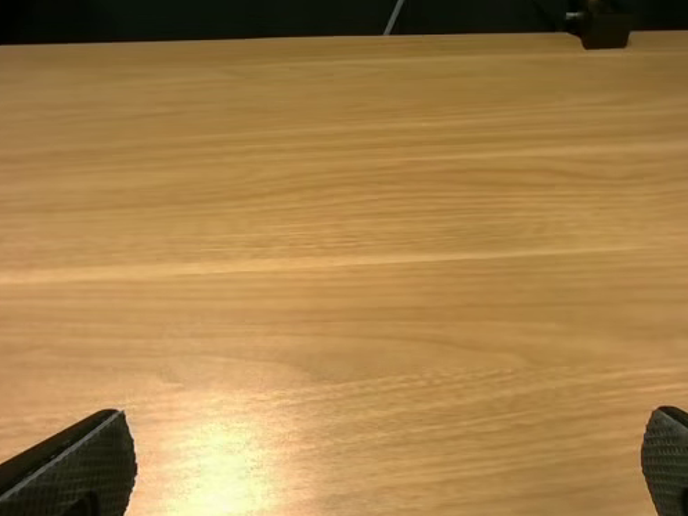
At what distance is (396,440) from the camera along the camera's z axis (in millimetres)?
229

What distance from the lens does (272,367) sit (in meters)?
0.262

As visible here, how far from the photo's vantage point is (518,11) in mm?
591

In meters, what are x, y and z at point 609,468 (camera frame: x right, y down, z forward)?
(0.109, 0.086, 0.214)

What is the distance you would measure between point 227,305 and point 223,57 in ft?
1.108

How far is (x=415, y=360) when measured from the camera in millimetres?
260

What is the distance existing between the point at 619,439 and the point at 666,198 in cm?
19.7

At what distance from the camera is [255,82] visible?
495mm

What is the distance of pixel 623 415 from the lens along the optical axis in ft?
0.758

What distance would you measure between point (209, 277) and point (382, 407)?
5.02 inches

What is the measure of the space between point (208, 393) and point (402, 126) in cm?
26.4

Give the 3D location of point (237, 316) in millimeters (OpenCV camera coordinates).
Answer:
(-55, 30, 287)

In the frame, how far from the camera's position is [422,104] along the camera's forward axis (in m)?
0.454

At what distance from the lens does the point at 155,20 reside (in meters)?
0.591

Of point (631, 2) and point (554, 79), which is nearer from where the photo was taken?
point (554, 79)

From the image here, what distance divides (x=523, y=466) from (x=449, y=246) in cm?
13.8

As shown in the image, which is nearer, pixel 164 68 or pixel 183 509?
pixel 183 509

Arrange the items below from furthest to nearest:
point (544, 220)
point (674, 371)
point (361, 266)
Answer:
point (544, 220)
point (361, 266)
point (674, 371)

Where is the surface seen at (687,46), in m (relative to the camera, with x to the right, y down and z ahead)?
(0.358, -0.221, 0.534)

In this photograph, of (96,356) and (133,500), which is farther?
(96,356)

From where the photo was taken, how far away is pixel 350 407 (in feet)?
0.797

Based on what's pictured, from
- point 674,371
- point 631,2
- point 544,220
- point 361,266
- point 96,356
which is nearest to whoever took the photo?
point 674,371

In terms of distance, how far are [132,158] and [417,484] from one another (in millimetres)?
312
